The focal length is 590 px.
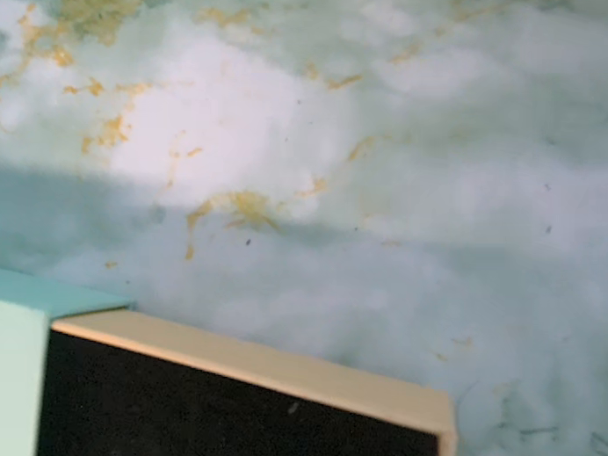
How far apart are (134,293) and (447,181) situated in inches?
2.99

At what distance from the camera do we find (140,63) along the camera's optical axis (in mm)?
146

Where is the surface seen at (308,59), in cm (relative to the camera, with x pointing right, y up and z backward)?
(0.1, 3.4, -13.9)

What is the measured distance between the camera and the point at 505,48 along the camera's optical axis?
0.132 m

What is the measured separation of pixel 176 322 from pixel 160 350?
35 mm

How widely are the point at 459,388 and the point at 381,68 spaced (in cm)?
6.7

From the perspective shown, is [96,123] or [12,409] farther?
[96,123]

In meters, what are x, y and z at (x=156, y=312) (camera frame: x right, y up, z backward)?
(-0.036, -0.019, -0.141)

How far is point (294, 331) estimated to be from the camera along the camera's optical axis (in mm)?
135

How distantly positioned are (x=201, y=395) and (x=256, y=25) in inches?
3.09

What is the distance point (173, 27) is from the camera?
0.475 feet

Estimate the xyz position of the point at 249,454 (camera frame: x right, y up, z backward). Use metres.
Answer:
(-0.011, -0.042, -0.112)

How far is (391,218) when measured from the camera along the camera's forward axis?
133 mm

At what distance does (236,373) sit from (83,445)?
43mm

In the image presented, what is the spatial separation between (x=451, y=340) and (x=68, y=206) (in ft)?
0.316

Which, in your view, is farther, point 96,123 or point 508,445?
point 96,123

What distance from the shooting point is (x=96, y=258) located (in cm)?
14.4

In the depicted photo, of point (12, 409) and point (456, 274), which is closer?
point (12, 409)

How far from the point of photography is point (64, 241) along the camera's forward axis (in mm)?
146

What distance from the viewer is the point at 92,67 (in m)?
0.148

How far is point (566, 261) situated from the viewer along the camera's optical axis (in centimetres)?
12.7
